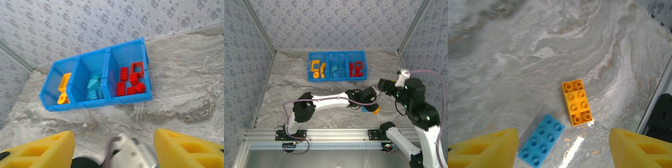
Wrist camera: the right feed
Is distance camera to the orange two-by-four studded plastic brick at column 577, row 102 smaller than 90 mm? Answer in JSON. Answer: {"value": false}
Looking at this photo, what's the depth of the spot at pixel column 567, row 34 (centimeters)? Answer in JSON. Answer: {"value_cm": 24.2}
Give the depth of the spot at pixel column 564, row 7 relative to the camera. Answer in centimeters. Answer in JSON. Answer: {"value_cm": 25.3}
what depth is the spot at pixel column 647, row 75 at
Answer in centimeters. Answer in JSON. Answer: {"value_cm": 26.3}
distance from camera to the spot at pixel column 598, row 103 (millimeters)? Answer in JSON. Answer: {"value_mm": 227}
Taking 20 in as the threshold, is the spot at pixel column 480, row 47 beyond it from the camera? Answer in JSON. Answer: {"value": false}
